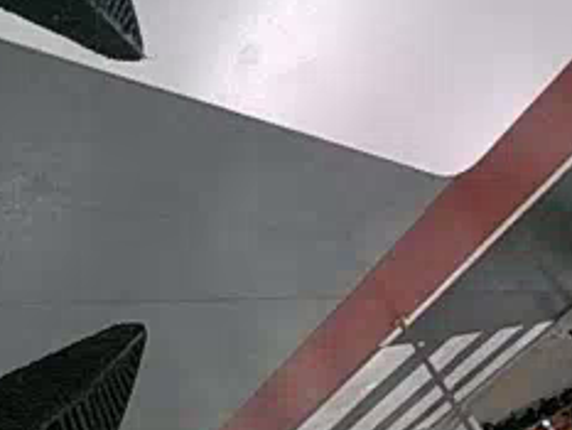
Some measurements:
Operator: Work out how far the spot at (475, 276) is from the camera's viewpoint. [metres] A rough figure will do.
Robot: 3.4 metres.
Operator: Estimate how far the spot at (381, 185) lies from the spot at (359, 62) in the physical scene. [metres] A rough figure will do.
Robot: 1.7 metres.
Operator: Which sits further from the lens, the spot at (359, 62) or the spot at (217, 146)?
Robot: The spot at (217, 146).
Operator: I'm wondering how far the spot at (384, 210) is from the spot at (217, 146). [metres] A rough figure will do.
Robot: 0.9 metres.
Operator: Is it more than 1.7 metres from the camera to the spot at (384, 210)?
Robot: Yes.
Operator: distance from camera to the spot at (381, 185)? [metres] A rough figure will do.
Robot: 2.1 metres.
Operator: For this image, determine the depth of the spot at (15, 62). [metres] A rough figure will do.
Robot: 1.1 metres.
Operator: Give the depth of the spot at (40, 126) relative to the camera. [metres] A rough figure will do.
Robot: 1.3 metres.
